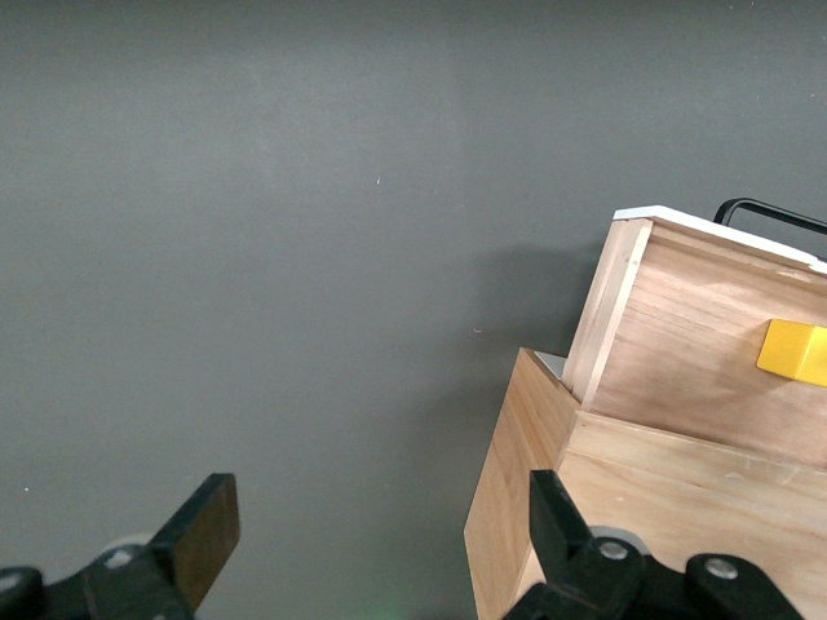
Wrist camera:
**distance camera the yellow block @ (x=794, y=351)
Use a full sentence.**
In camera coordinates, the yellow block @ (x=794, y=351) has a depth of 0.445 meters.

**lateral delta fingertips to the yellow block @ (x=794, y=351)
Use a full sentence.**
The lateral shift required before the jaws line up with the yellow block @ (x=794, y=351) is 0.347 meters right.

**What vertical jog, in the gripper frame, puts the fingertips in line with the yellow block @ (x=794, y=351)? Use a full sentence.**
For the arm to point straight at the yellow block @ (x=794, y=351), its up/down shift in the gripper's own frame is 0.005 meters up.

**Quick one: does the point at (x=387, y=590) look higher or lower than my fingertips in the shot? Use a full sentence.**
In the shot, the point at (x=387, y=590) appears lower than the fingertips.

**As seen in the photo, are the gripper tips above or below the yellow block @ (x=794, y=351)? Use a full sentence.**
The gripper tips appear below the yellow block @ (x=794, y=351) in the photo.

